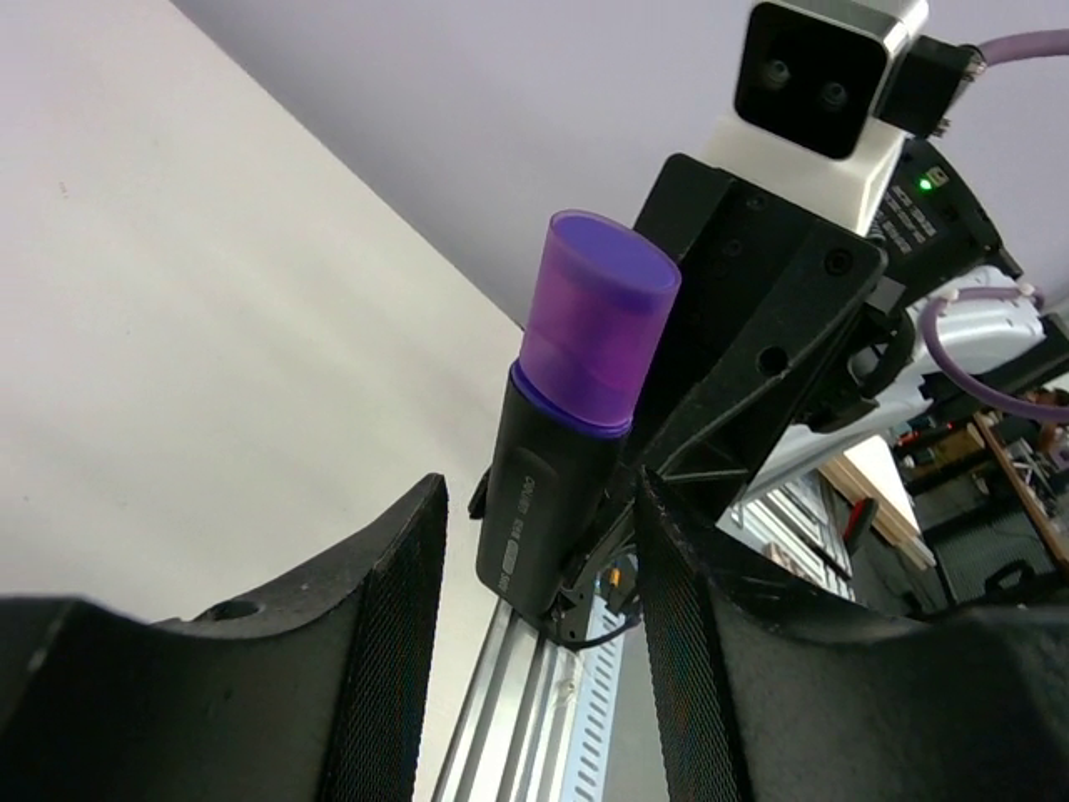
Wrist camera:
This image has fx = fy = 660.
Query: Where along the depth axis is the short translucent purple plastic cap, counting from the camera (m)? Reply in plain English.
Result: From the lens, the short translucent purple plastic cap is about 0.104 m away.
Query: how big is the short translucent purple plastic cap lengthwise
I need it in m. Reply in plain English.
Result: Lengthwise, the short translucent purple plastic cap comes in at around 0.034 m.
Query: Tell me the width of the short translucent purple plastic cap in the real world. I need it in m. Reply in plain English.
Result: To fit around the short translucent purple plastic cap, the fingers should spread 0.023 m.
